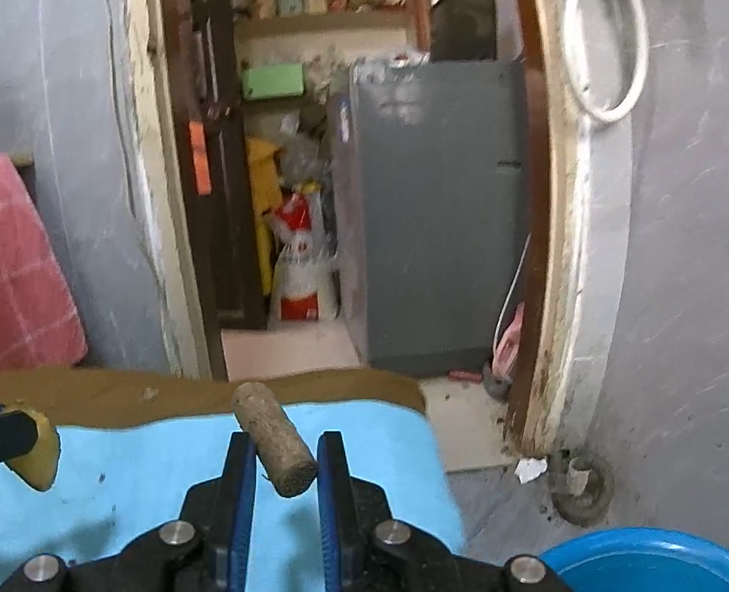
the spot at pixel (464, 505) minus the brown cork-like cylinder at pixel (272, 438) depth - 69 cm
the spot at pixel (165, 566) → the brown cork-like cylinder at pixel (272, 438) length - 6 cm
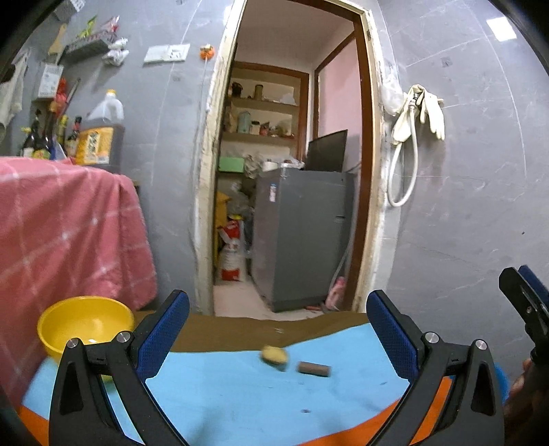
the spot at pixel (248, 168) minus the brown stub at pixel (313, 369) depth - 157 cm
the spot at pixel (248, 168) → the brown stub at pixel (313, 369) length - 175 cm
